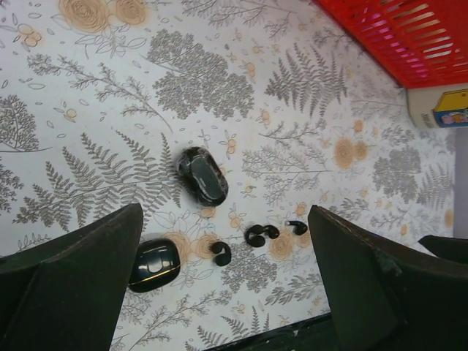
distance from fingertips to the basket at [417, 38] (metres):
0.41
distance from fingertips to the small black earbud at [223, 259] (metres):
0.18
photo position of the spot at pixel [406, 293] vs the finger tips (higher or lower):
lower
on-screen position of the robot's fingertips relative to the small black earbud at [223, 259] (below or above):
above
